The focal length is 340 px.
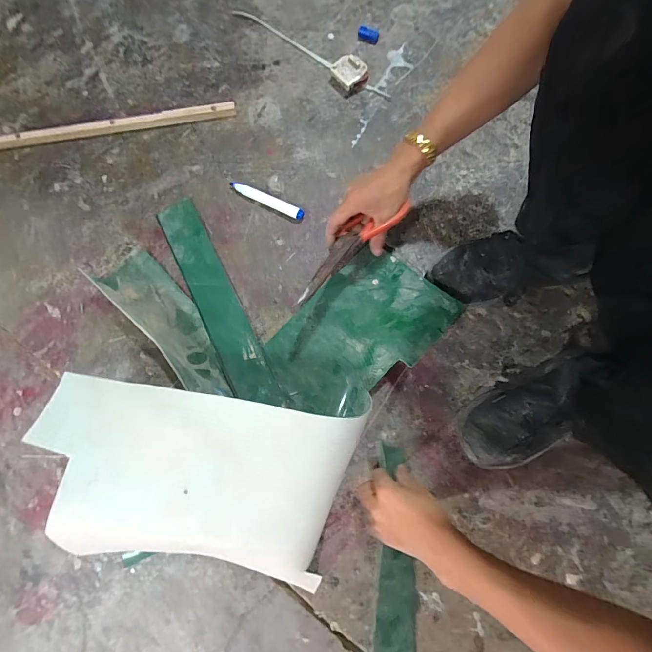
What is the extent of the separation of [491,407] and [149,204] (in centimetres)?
61.9

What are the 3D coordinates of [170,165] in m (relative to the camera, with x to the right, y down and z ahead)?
(-0.266, -0.274, 0.573)

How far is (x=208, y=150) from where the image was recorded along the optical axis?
1.905 ft

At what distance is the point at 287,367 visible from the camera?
0.505 m

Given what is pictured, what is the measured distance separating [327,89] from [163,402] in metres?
0.578

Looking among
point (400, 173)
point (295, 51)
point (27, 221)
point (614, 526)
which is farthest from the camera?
point (295, 51)

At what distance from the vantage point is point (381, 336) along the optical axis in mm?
480

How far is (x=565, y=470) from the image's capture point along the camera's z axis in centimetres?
48.8

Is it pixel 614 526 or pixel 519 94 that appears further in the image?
pixel 614 526

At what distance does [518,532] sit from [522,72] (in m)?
0.578

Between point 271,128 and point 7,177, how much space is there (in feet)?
1.511

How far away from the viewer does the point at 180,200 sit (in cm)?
55.9

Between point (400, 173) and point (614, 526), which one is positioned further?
point (614, 526)

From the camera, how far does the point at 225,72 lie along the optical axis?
0.604m

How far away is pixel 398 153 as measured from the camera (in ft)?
1.399

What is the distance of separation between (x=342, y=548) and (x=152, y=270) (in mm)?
503

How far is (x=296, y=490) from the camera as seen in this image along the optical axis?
37.9 cm

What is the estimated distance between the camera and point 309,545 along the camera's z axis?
0.395 m

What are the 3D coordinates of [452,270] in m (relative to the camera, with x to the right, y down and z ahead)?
(0.188, -0.083, 0.499)

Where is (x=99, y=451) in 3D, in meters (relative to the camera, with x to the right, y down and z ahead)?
(-0.255, 0.142, 0.379)

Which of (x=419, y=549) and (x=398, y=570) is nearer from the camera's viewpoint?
(x=419, y=549)

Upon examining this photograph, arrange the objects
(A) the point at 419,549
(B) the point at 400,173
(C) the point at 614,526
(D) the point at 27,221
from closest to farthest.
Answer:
1. (A) the point at 419,549
2. (B) the point at 400,173
3. (C) the point at 614,526
4. (D) the point at 27,221

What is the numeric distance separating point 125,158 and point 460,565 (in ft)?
2.449
